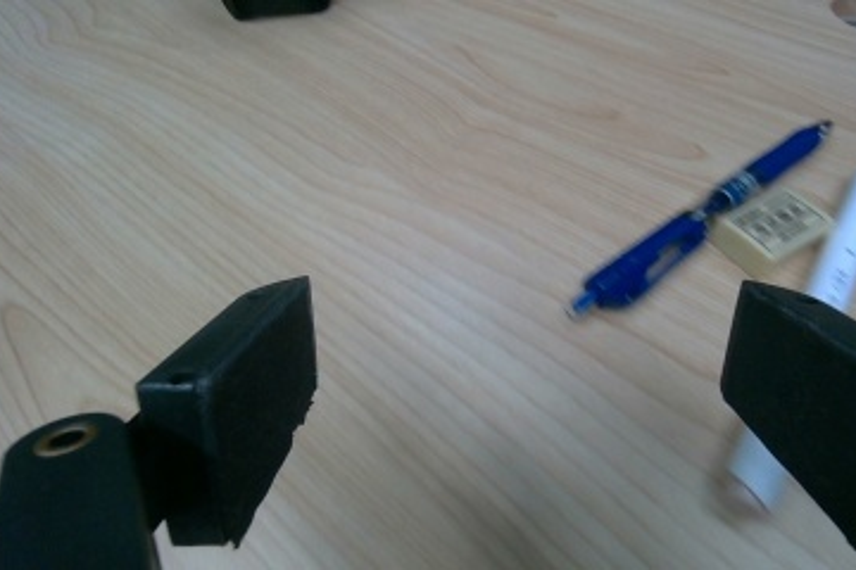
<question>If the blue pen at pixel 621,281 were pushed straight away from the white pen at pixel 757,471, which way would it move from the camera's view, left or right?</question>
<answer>left</answer>
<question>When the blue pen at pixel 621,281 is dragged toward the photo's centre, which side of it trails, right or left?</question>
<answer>right</answer>
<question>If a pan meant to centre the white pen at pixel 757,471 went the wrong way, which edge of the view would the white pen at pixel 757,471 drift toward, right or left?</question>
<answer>right</answer>
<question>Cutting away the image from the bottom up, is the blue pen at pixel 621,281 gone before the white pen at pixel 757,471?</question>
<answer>no</answer>
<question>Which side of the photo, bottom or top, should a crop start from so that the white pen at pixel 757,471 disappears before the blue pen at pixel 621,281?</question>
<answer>bottom</answer>
